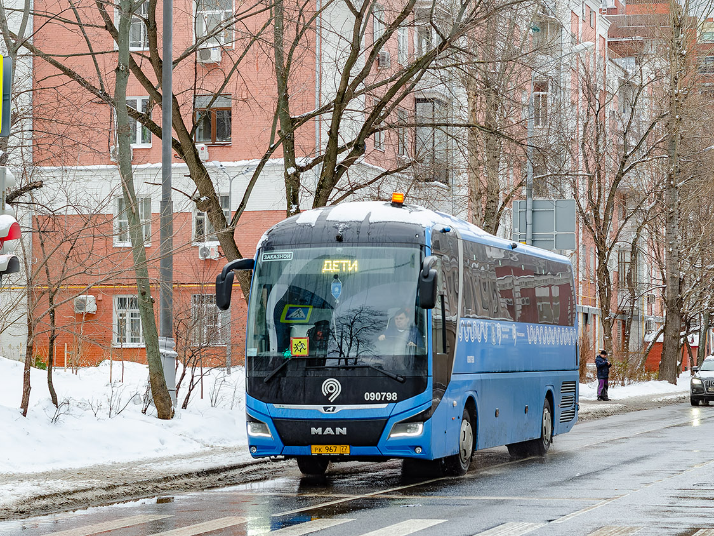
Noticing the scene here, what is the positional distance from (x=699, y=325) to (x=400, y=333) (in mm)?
56055

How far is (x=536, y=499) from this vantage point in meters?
12.9

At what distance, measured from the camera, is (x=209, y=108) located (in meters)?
22.5

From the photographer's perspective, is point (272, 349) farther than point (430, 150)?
No

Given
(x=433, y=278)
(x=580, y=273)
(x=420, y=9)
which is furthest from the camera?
(x=580, y=273)

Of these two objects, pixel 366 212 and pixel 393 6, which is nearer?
pixel 366 212

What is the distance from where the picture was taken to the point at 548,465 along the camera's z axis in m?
17.4

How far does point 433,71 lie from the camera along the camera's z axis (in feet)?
83.6

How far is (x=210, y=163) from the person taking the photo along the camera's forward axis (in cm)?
4426

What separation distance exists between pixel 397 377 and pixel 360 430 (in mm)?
777

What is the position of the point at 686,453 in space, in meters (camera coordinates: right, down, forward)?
(5.28, 2.98, 18.96)

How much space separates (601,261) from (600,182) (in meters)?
3.13

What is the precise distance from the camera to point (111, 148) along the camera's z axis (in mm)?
35345

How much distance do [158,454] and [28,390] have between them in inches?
92.7

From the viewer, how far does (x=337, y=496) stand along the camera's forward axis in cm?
1359

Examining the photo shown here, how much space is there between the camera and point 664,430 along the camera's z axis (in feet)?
81.9

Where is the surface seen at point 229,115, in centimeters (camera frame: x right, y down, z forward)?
(-477, -569, 4483)

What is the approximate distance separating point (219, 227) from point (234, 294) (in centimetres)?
2233

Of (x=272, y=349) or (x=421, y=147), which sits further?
(x=421, y=147)

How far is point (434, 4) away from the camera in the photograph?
21263 millimetres

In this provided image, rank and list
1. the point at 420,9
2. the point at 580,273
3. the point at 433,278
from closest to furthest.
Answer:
1. the point at 433,278
2. the point at 420,9
3. the point at 580,273

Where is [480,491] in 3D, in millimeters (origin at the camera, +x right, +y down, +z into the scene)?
(1438, 2607, 13891)

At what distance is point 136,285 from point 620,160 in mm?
33379
